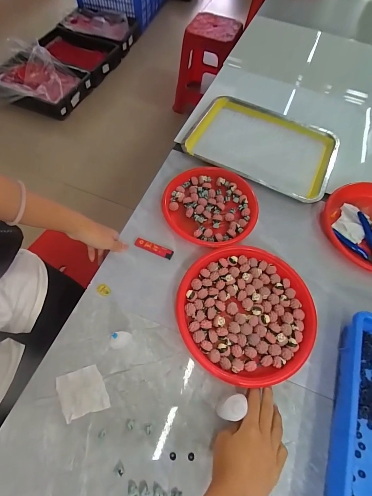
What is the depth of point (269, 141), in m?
0.64
